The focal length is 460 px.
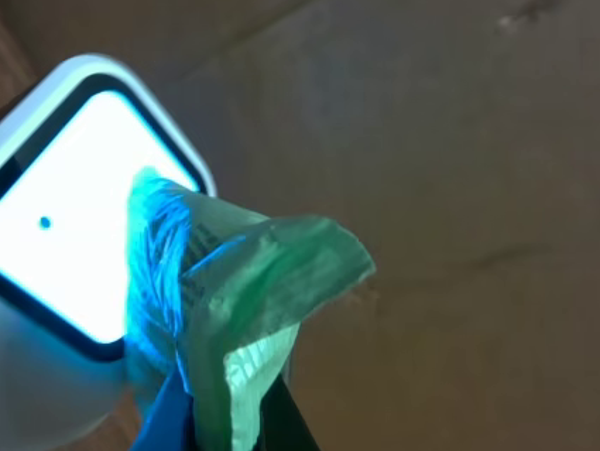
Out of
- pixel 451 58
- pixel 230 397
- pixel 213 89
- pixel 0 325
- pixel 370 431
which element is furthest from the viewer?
pixel 370 431

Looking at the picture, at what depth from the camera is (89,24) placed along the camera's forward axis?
0.748ft

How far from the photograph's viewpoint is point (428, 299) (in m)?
0.241

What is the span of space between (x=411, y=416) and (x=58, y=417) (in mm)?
196

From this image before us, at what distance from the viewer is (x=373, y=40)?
0.668 feet

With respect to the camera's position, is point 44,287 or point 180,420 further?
point 44,287

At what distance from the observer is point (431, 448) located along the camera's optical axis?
0.274m

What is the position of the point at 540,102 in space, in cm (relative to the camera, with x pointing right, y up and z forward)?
(9.7, 5.0, 19.9)

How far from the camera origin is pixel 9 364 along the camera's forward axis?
12.3cm

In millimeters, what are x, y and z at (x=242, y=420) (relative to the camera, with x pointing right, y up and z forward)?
(-9, -29, 69)

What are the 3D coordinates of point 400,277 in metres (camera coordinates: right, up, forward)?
(0.050, -0.026, 0.240)

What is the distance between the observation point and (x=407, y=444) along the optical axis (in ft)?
0.906

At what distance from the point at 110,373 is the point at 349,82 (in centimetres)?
15.7

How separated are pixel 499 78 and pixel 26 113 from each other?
0.591ft

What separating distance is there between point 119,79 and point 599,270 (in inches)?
8.52

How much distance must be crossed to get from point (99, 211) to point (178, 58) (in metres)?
0.113

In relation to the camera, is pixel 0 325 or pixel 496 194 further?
pixel 496 194

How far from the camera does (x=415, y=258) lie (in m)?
0.235

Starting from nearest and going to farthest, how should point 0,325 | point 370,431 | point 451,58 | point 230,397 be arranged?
point 230,397, point 0,325, point 451,58, point 370,431

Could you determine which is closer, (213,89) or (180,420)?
(180,420)

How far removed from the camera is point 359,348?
0.854 feet

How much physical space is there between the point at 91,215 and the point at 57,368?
48 mm

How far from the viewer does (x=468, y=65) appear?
7.86 inches
